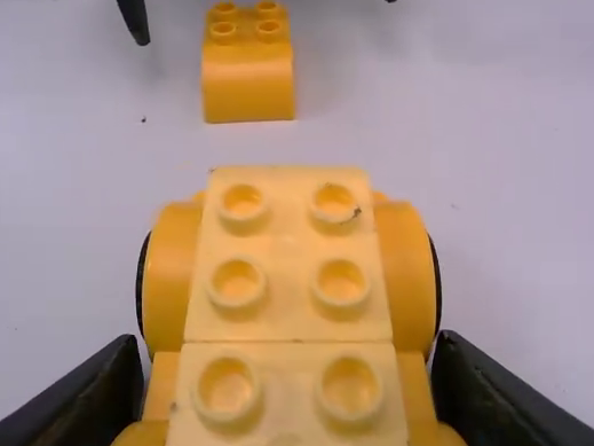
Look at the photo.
Distance from the claw tips to the yellow block at 269,403 is estimated at 3 cm.
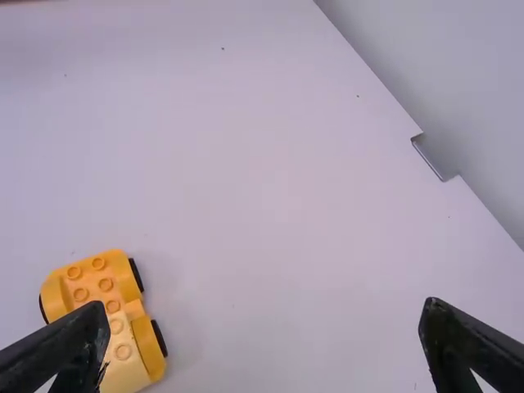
Distance from the claw tips to the black wheel at 132,261 is estimated at 17 cm.
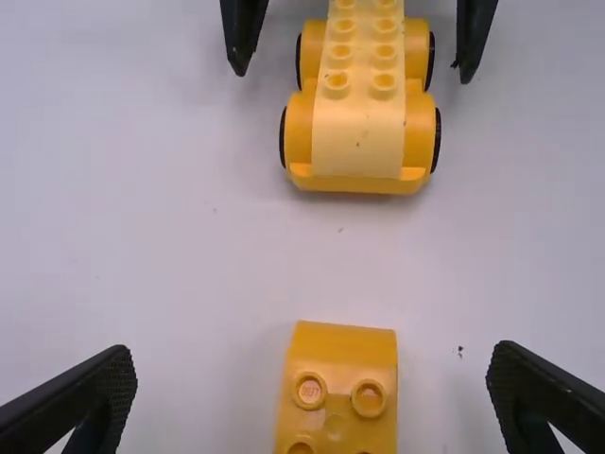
Distance from the claw tips to the yellow block at 338,385 is estimated at 1 cm.
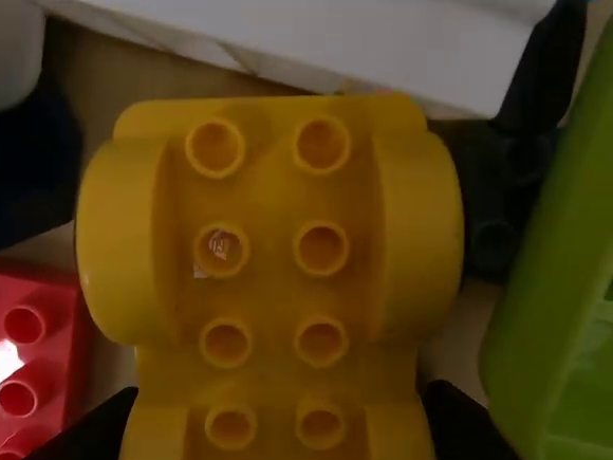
Distance from the claw tips to the dark blue block at 7,166 is estimated at 7 cm.
